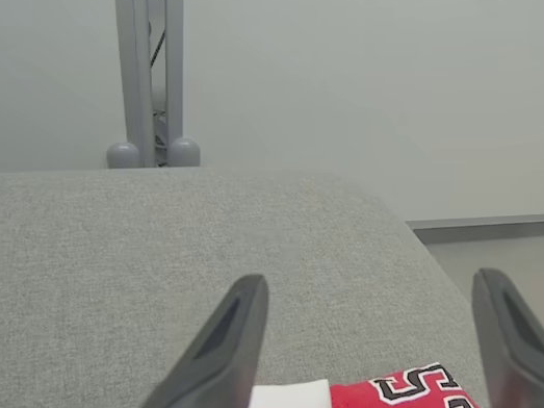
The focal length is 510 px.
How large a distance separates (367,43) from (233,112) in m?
0.202

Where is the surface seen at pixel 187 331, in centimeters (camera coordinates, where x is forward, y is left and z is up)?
(28.4, 4.4, -6.8)

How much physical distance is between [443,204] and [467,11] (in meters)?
0.348

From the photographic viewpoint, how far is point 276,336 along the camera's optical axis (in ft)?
0.936

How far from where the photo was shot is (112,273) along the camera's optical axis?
0.318 m

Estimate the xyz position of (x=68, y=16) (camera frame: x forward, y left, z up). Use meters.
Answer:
(0.582, 0.214, 0.200)

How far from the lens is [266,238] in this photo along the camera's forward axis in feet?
1.173

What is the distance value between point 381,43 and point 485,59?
172mm

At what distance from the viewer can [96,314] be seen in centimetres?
29.1

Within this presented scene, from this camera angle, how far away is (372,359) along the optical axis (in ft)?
0.903

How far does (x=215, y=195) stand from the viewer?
1.303ft

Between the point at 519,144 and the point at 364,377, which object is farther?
the point at 519,144

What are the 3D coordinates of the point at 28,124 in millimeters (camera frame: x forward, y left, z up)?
(646, 279, 93)

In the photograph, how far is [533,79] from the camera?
74.7 cm

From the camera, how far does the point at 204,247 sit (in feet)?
1.130

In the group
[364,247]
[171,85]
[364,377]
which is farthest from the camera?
[171,85]

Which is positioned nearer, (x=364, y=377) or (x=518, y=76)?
(x=364, y=377)

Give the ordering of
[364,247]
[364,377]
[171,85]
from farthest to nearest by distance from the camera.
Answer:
[171,85], [364,247], [364,377]

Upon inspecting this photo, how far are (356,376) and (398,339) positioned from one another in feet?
0.125

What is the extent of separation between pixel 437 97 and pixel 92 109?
0.469 m

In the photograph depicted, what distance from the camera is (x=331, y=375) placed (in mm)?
266

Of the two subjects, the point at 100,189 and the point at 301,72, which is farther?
the point at 301,72

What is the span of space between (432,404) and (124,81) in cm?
53.4
